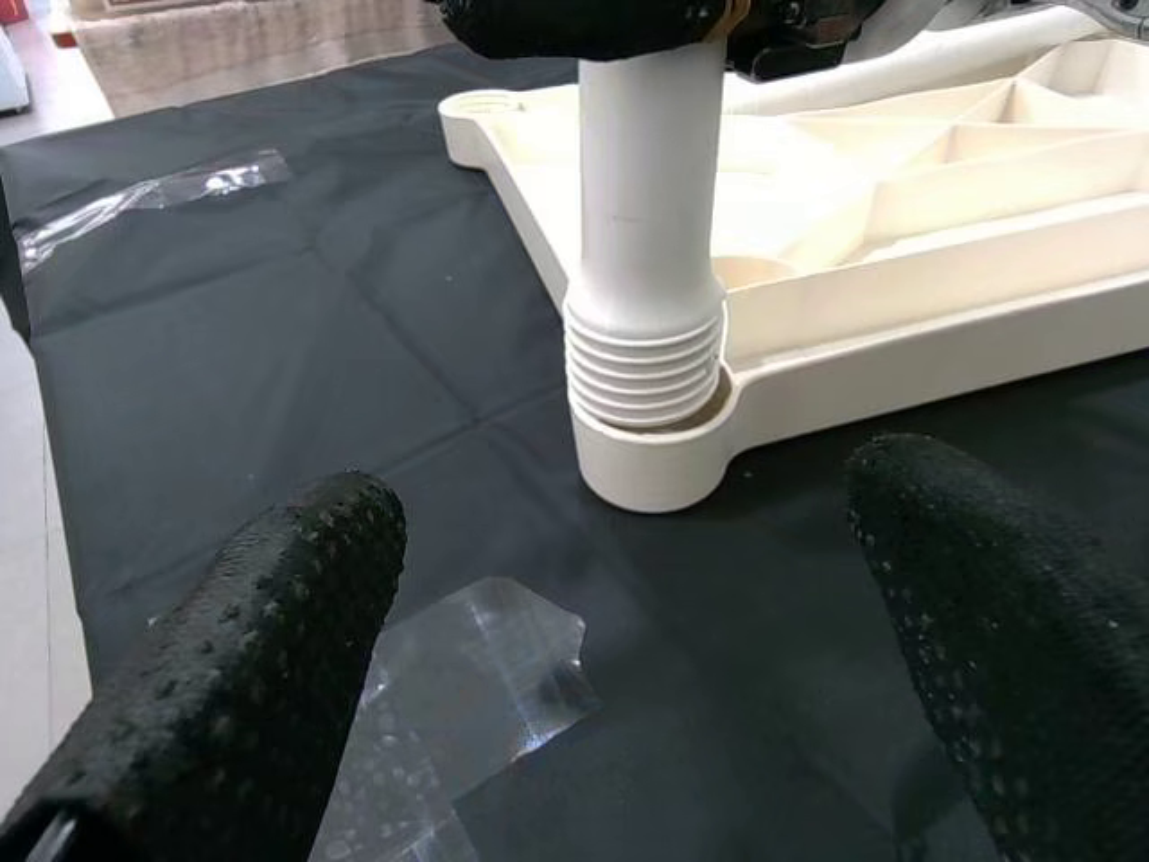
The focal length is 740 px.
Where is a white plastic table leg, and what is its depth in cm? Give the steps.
Pixel: (643, 315)
Edges: (644, 58), (644, 428)
Size in the image = 428 - 58 = 370 px
Physical size: about 10.4 cm
Depth = focal length * physical size / size in the image = 740 * 10.4 / 370 = 20.8 cm
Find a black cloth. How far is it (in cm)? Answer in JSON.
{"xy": [237, 349], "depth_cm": 34.4}
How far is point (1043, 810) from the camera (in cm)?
6.5
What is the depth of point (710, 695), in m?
0.200
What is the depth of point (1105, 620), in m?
0.061
